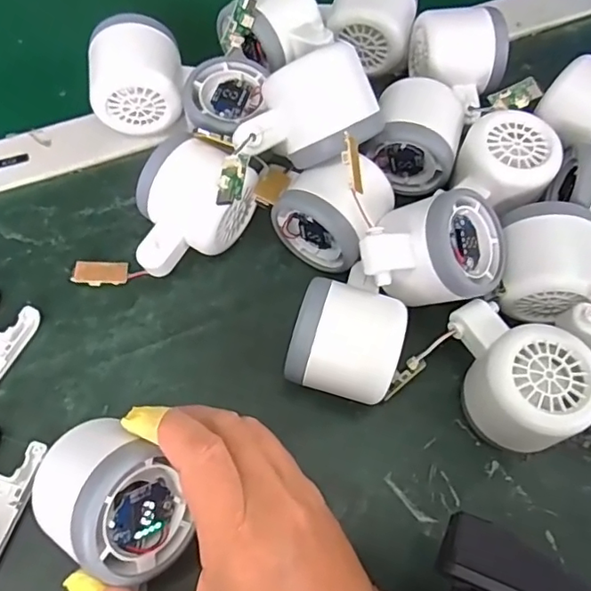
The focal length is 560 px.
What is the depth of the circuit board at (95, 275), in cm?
34.7
